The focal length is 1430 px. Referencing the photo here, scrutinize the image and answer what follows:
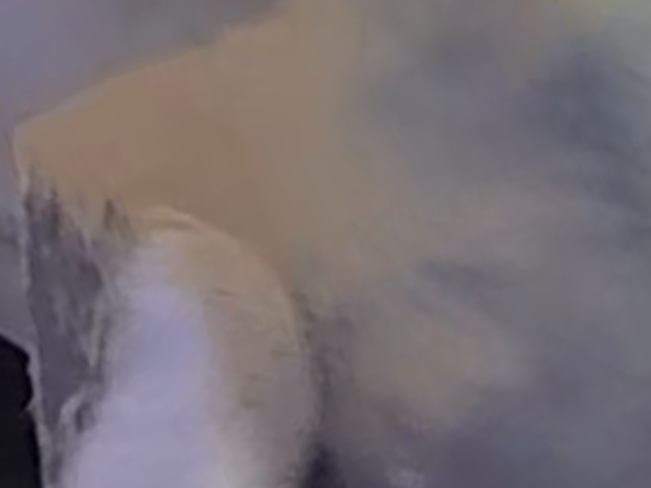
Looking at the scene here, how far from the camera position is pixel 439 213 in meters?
0.172

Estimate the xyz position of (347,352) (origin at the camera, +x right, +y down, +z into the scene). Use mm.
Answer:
(3, 14, 182)

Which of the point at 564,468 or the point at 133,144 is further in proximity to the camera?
the point at 133,144

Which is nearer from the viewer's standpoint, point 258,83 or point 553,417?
point 553,417

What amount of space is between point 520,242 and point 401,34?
32 mm

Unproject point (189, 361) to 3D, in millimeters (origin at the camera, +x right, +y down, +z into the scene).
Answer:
(-16, 14, 177)

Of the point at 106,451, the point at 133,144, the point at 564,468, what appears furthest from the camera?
the point at 133,144

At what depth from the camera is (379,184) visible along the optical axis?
0.179 metres

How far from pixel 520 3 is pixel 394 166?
0.027m

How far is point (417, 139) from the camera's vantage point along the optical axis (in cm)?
17.5

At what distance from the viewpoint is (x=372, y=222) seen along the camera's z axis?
18.0cm

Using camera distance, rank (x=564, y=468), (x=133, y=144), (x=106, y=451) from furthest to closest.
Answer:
(x=133, y=144) → (x=106, y=451) → (x=564, y=468)

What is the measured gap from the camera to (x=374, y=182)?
0.179 meters

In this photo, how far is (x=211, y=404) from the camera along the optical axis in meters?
0.174

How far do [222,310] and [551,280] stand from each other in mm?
42

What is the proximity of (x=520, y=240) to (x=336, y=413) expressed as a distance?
3.6 centimetres

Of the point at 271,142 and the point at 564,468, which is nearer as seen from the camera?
the point at 564,468

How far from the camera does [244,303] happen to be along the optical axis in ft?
0.585

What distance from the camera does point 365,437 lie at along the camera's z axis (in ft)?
0.588

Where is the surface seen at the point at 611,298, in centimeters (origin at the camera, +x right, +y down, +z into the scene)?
(3.1, 0.6, 15.2)

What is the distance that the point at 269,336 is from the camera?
7.02 inches

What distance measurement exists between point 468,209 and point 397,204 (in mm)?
12
